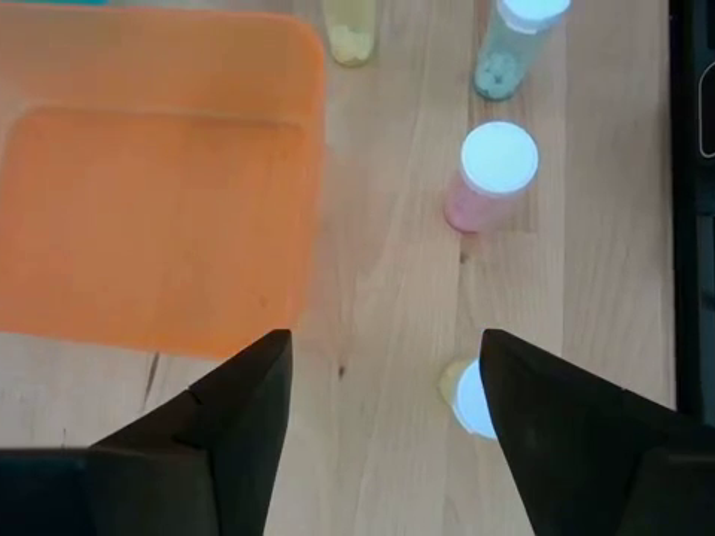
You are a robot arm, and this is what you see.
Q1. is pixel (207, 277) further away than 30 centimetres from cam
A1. no

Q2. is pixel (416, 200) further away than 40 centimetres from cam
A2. no

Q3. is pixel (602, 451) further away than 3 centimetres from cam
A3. yes

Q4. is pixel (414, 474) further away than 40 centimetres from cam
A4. no

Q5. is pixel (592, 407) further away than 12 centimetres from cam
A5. no

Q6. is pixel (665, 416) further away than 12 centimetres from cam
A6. no

